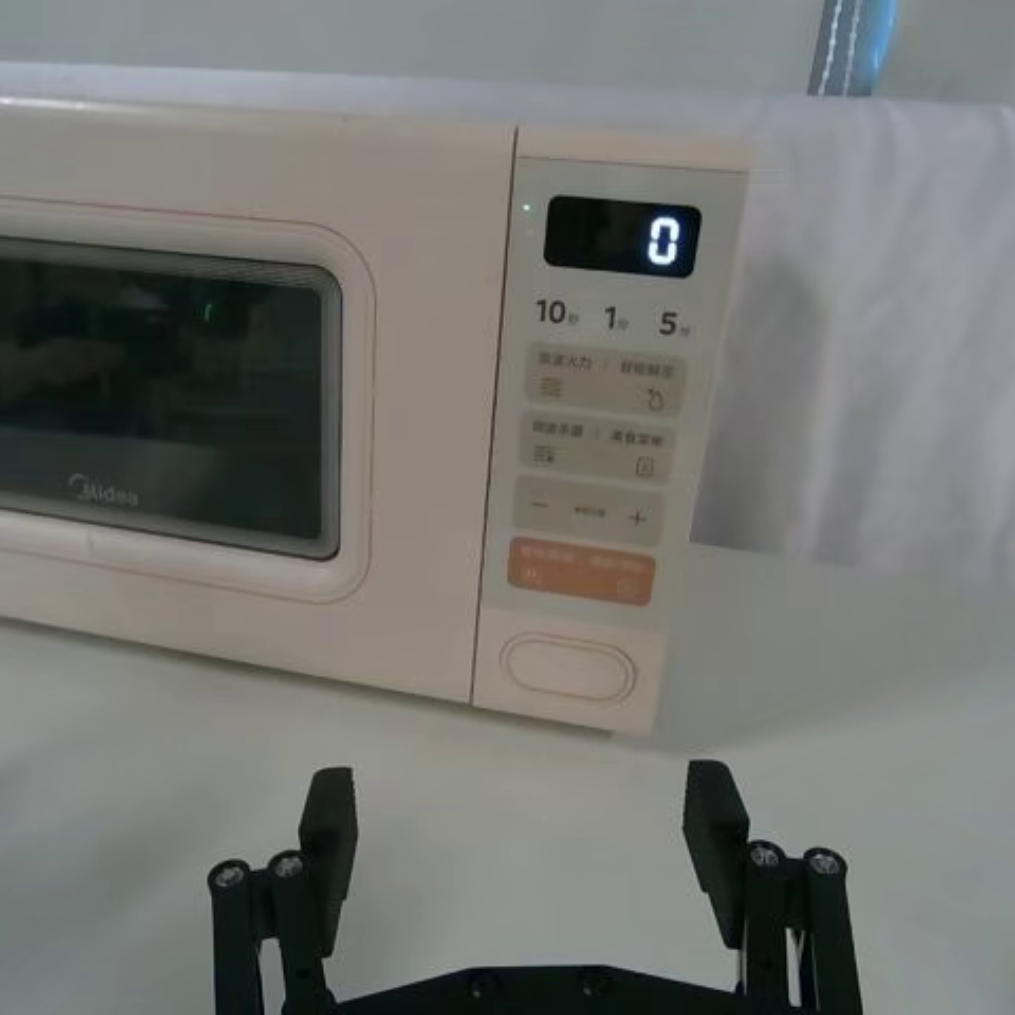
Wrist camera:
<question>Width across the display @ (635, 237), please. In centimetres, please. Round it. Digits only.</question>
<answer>2</answer>
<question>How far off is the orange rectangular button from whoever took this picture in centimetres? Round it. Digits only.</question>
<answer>34</answer>
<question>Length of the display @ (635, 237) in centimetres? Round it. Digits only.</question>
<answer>5</answer>
